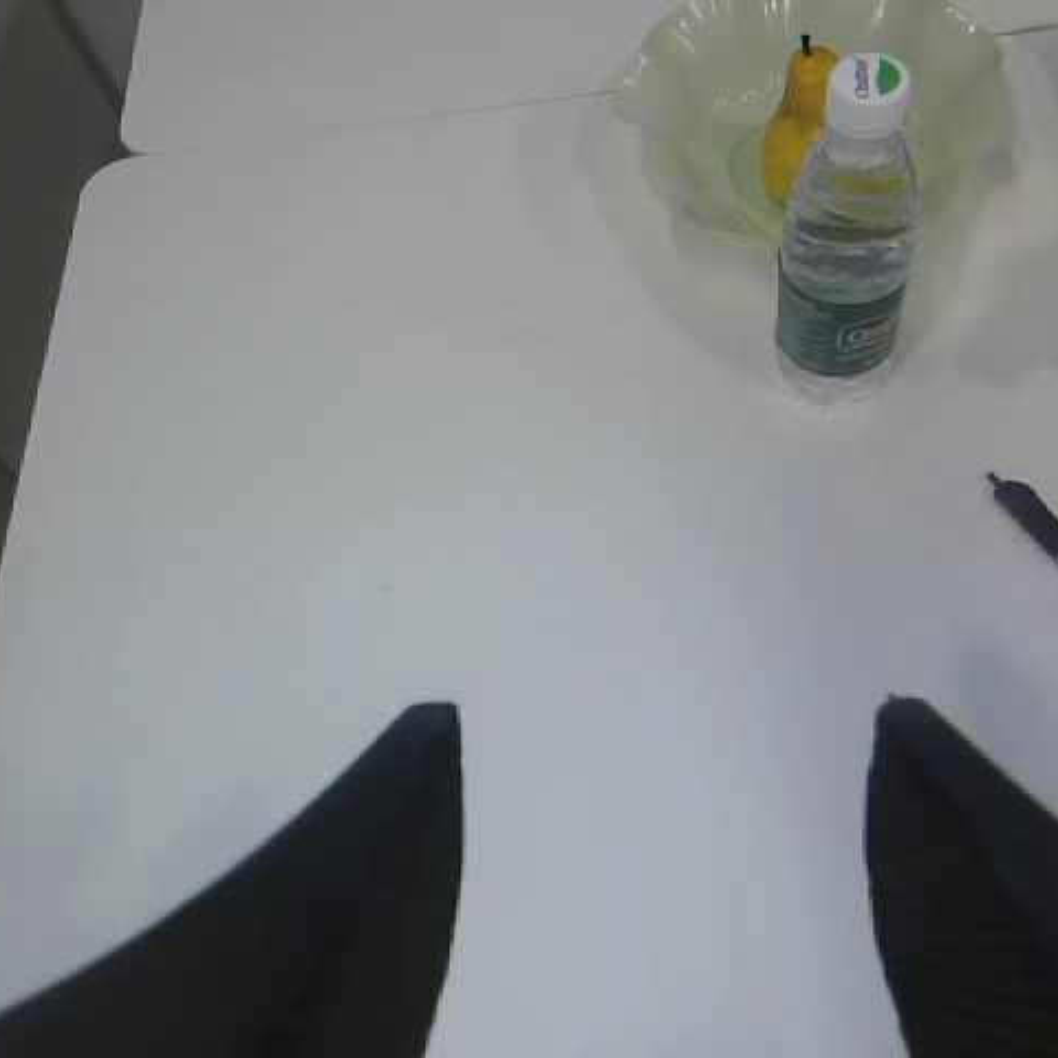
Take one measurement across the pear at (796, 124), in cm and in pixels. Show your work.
Real size: about 8.1 cm
Opposite edges: (770, 195), (824, 49)
Apparent size = sqrt((824 - 770)^2 + (195 - 49)^2) = 156 px
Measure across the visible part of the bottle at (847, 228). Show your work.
Real size: about 5.7 cm
Opposite edges: (785, 219), (916, 239)
Apparent size = sqrt((916 - 785)^2 + (239 - 219)^2) = 133 px
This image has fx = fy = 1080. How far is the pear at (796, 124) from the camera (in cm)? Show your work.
Distance from the camera = focal length * real size / apparent size = 1080 * 8.1 / 156 = 56.1 cm
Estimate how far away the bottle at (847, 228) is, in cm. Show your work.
Distance from the camera = focal length * real size / apparent size = 1080 * 5.7 / 133 = 46.3 cm
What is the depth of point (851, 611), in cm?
49.5
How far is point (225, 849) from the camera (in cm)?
46.2
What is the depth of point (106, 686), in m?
0.506
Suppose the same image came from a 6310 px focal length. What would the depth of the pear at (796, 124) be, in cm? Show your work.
Distance from the camera = focal length * real size / apparent size = 6310 * 8.1 / 156 = 327.6 cm
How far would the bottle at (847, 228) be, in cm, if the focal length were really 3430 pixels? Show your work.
Distance from the camera = focal length * real size / apparent size = 3430 * 5.7 / 133 = 147.0 cm
